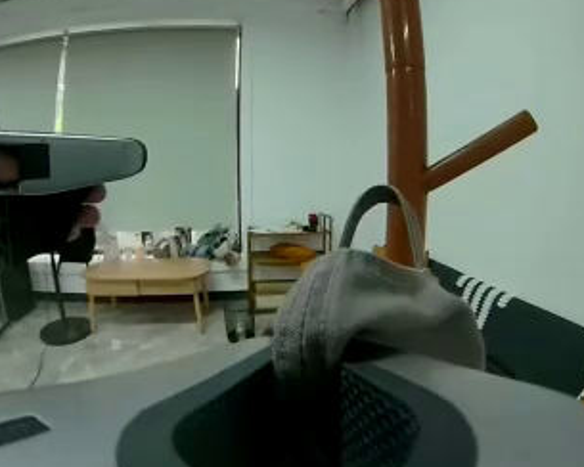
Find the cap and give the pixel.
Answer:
[374, 297]

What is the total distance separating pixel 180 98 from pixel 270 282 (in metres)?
1.756

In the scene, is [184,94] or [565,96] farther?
[184,94]

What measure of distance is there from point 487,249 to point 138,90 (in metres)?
2.799

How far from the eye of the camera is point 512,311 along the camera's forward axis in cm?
95.8

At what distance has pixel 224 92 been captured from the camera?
2.347m

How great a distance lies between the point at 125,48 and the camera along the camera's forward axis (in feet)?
6.869

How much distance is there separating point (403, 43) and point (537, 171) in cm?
107.1

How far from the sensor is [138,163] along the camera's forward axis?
17.8 cm

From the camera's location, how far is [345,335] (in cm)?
8.7

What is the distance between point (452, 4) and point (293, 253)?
1964 millimetres

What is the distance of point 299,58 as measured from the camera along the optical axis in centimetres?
228.4

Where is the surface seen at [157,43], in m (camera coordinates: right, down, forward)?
(-1.238, -1.654, 2.136)

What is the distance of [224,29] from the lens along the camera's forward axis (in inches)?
87.25

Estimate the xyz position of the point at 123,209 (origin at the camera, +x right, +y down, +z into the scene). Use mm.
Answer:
(-1492, -178, 2392)

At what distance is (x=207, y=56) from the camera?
2.246 metres

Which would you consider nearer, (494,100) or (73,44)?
(494,100)

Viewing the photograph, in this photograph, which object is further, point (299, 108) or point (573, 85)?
point (299, 108)
